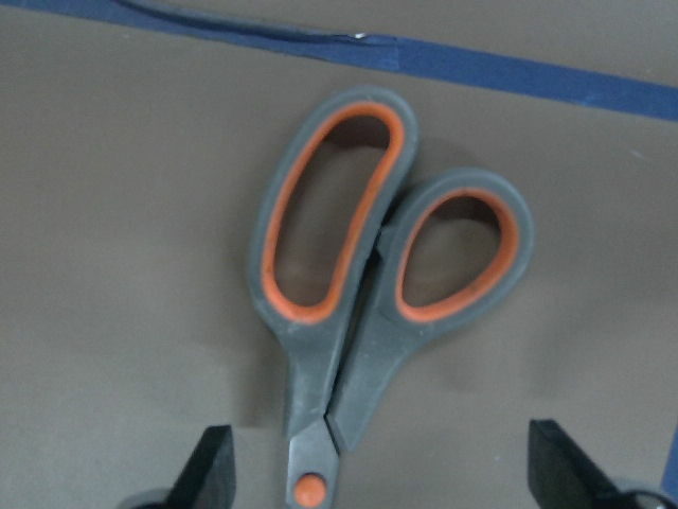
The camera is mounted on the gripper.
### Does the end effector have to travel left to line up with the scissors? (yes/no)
Yes

